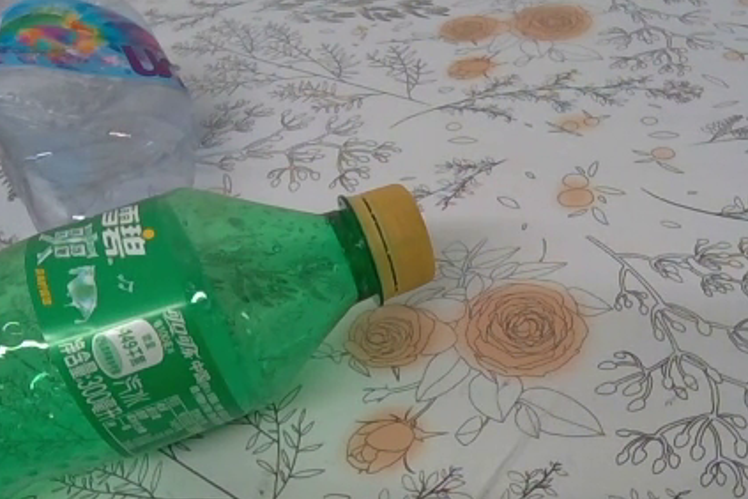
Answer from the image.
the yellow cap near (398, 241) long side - 0.03 m
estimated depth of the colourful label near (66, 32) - 0.25 m
